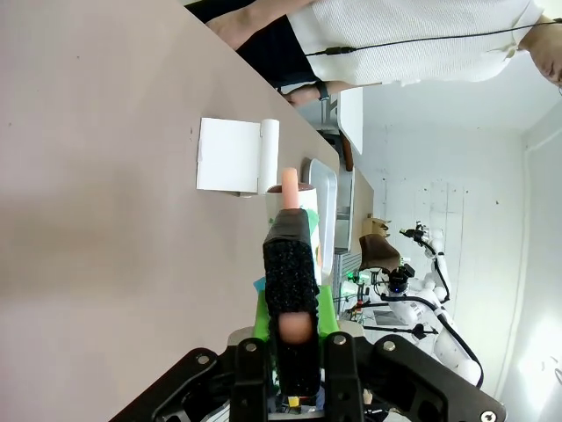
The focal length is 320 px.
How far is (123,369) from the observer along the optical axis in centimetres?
30.3

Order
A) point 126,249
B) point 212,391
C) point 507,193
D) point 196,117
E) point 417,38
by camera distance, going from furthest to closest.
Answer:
point 507,193 → point 417,38 → point 196,117 → point 126,249 → point 212,391

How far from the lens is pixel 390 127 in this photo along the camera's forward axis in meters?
4.22

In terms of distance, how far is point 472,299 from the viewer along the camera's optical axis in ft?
11.64

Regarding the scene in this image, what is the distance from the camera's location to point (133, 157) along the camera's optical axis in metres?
0.31

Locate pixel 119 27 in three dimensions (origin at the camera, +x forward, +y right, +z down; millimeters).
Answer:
(259, -179, -213)

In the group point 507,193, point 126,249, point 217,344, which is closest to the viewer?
point 126,249

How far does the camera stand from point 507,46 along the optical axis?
0.53 meters

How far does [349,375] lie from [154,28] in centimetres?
39.9

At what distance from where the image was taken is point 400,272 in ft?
3.80

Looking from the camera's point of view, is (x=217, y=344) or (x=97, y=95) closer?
(x=97, y=95)

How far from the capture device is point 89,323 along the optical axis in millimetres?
264

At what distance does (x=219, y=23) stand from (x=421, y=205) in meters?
3.93

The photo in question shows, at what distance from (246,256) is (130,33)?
16.14 inches

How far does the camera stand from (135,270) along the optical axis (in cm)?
32.6

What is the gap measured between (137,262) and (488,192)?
428.8cm

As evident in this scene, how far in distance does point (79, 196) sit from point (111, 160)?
0.05 m

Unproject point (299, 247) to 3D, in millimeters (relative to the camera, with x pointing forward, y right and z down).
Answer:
(116, 5, 7)

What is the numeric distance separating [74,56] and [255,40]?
20.62 inches

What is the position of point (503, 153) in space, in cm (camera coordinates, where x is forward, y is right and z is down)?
(345.7, 286.6, -98.0)

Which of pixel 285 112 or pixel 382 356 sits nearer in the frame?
pixel 382 356

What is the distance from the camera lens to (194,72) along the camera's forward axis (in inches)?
15.28

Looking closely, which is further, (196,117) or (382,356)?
(196,117)
